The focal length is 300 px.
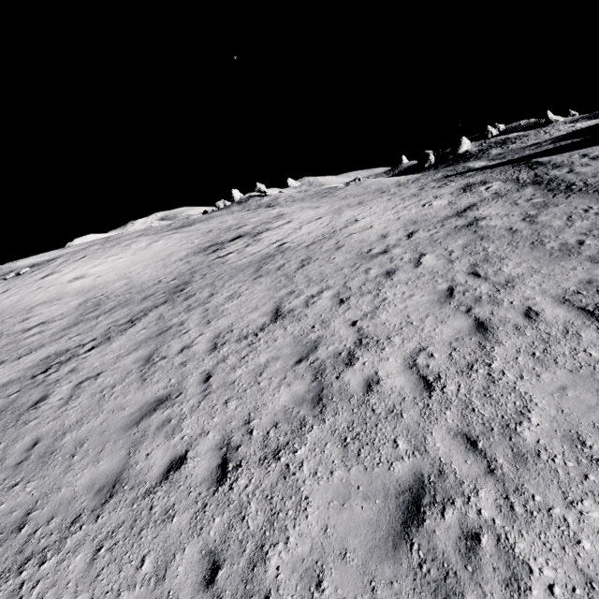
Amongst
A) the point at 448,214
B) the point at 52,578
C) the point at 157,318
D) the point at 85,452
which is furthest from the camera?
the point at 448,214

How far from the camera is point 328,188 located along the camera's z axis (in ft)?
139

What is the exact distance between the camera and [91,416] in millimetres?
7402

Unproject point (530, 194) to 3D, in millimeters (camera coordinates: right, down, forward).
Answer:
(11260, -5139, 14617)

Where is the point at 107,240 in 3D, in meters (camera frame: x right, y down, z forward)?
(-25.07, -7.75, 39.03)

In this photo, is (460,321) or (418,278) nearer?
(460,321)

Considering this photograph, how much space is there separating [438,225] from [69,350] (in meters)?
15.9

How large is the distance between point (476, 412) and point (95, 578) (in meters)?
6.29

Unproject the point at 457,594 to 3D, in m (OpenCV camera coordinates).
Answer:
(1.72, 3.23, 3.27)

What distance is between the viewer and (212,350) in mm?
8734

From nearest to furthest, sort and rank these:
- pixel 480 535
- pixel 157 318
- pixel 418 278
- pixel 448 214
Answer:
pixel 480 535
pixel 418 278
pixel 157 318
pixel 448 214

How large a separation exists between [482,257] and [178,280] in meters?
13.3

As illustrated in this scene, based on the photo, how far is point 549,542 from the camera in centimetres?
347

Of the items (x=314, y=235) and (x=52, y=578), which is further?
(x=314, y=235)

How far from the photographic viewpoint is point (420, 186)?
24688mm

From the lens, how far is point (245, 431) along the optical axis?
588cm

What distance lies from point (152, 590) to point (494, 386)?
6.15 metres

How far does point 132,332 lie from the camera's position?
11039mm

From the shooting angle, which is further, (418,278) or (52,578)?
(418,278)

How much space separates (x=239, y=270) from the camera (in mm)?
14516

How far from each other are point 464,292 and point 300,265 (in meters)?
6.82

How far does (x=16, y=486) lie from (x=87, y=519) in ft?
7.73

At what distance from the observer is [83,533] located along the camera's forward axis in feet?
15.9
